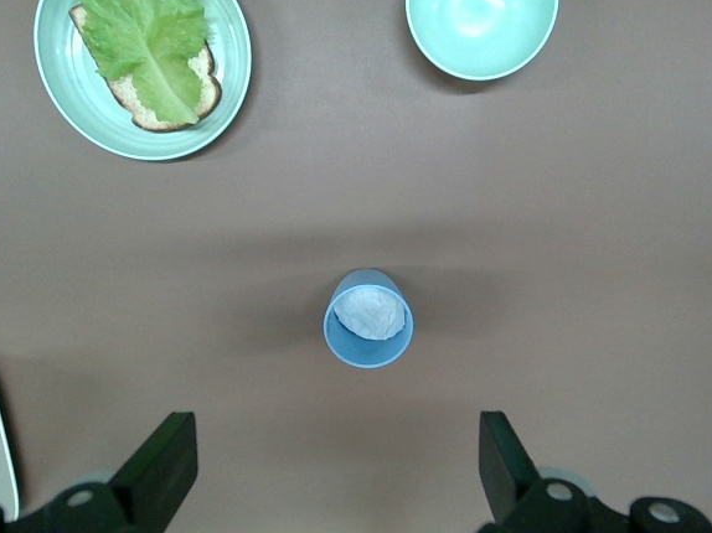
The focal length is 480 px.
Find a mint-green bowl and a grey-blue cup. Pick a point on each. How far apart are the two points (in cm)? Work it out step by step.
Mint-green bowl: at (480, 4), depth ≈ 46.4 cm
Grey-blue cup: at (369, 320), depth ≈ 48.3 cm
Gap in the image plane ≈ 32.8 cm
Depth gap = 48.3 - 46.4 = 1.9 cm
Total distance = √(gap in the image plane² + depth gap²) = √(32.8² + 1.9²) = 32.9 cm
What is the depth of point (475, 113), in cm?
49.5
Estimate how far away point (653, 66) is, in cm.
49.1
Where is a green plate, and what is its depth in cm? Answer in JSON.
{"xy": [230, 87], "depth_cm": 47.5}
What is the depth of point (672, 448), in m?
0.579
